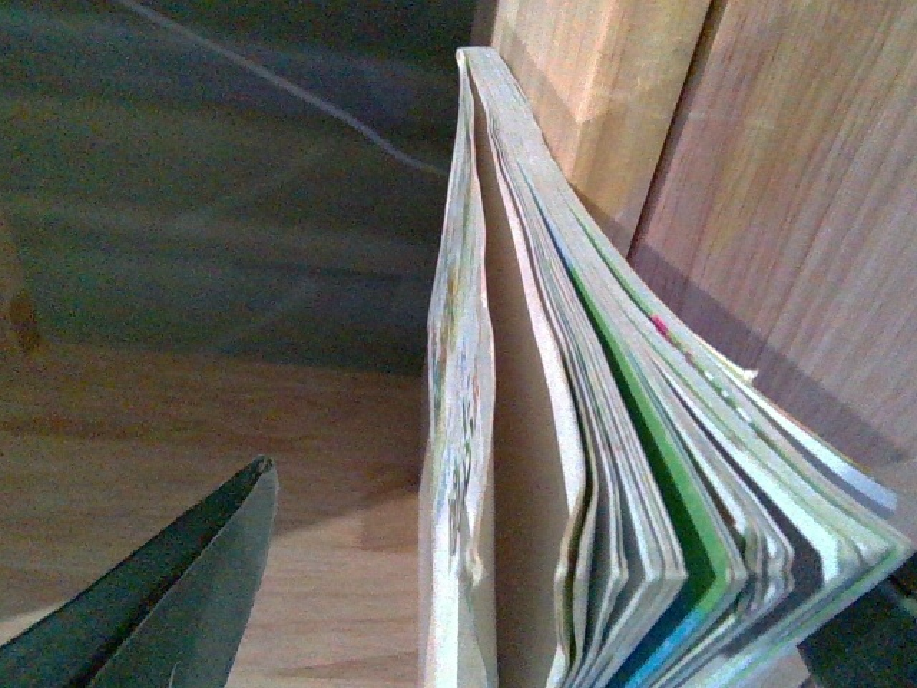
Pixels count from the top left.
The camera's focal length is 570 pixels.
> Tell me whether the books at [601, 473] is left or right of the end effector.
Right
